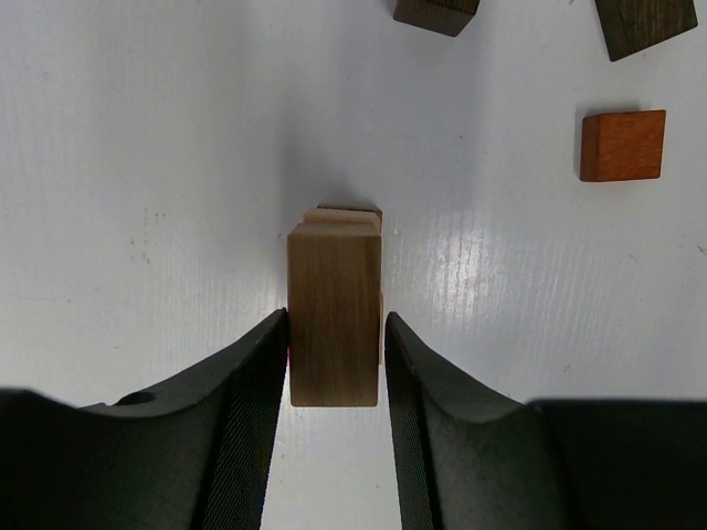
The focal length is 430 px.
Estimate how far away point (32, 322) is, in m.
0.21
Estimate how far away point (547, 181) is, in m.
0.20
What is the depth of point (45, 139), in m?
0.20
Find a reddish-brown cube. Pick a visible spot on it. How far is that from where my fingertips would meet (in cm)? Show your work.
Where the fingertips would meet: pixel (334, 319), depth: about 14.9 cm
Reddish-brown cube: pixel (622, 144), depth: about 18.8 cm
Forward = object depth - fingertip depth = 18.8 - 14.9 = 3.9 cm
Right of the fingertips: about 12.5 cm
Down from the fingertips: about -7.2 cm
Distance = sqrt(forward^2 + right^2 + down^2) = sqrt(3.9^2 + 12.5^2 + (-7.2)^2) = 14.9 cm
